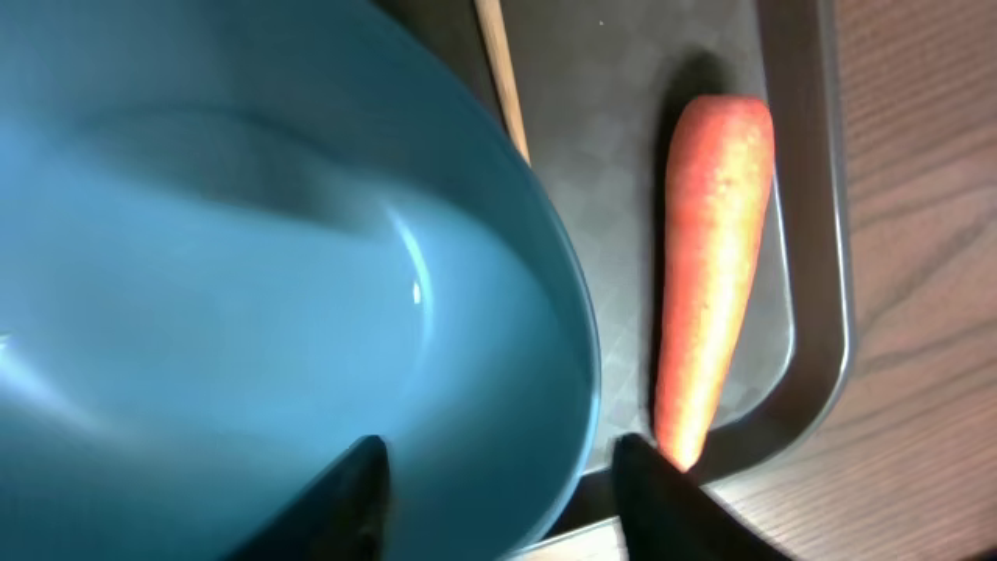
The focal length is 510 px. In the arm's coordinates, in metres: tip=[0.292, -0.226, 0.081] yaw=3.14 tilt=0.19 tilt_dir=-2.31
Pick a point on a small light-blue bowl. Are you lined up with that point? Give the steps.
Small light-blue bowl: pixel (292, 285)
Where the gripper would land: (470, 322)
Offset right in the image: about -0.056 m
Offset up in the image: about 0.010 m
Image right, in the arm's axes = (cos(yaw), sin(yaw)) = (cos(3.14), sin(3.14)) = (-1.000, 0.002)
Image up, in the arm's axes = (-sin(yaw), cos(yaw)) = (-0.002, -1.000)
Move = offset right * image right + offset up * image up = -0.056 * (-1.000, 0.002) + 0.010 * (-0.002, -1.000) = (0.056, -0.010) m
Goal = tip + move = (0.292, -0.226) + (0.056, -0.010) = (0.348, -0.236) m
Distance to move = sqrt(0.056^2 + (-0.010)^2) = 0.057 m
Lined up (within 0.02 m)? 0.057 >= 0.02, so no
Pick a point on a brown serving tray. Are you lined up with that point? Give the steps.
Brown serving tray: pixel (617, 59)
Where the gripper would land: (470, 322)
Offset right in the image: about 0.047 m
Offset up in the image: about 0.078 m
Image right, in the arm's axes = (cos(yaw), sin(yaw)) = (cos(3.14), sin(3.14)) = (-1.000, 0.002)
Image up, in the arm's axes = (-sin(yaw), cos(yaw)) = (-0.002, -1.000)
Move = offset right * image right + offset up * image up = 0.047 * (-1.000, 0.002) + 0.078 * (-0.002, -1.000) = (-0.047, -0.078) m
Goal = tip + move = (0.292, -0.226) + (-0.047, -0.078) = (0.245, -0.304) m
Distance to move = sqrt((-0.047)^2 + (-0.078)^2) = 0.091 m
Lined up (within 0.02 m)? 0.091 >= 0.02, so no
